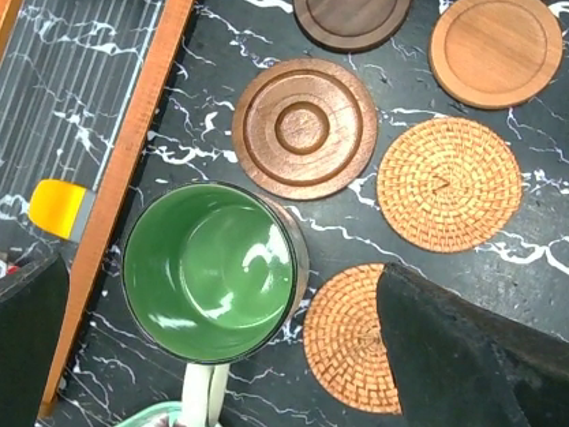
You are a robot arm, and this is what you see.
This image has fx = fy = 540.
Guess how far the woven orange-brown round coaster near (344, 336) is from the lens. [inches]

15.7 inches.

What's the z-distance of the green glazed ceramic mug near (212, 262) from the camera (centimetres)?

39.8 centimetres.

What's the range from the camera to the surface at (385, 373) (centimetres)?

39.4 centimetres.

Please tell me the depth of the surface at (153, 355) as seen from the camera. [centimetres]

41.5 centimetres.

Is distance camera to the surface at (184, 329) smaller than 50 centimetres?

Yes.

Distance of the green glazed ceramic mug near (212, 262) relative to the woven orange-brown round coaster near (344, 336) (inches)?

4.3 inches.

